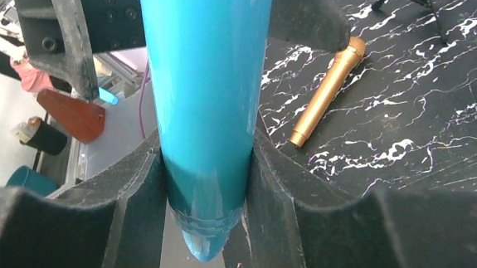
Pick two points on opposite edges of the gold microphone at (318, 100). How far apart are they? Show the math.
True size ~ 22.8 cm
Opposite edges: (291, 141), (360, 40)
Size in pixels = sqrt((360 - 291)**2 + (141 - 40)**2) = 122 px
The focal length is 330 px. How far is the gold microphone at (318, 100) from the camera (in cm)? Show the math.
Depth = focal length * true size / size in pixels = 330 * 22.8 / 122 = 61.7 cm
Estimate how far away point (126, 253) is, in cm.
6.7
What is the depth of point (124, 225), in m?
0.065
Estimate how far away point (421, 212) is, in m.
0.032
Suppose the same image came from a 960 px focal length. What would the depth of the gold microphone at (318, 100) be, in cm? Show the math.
Depth = focal length * true size / size in pixels = 960 * 22.8 / 122 = 179.4 cm
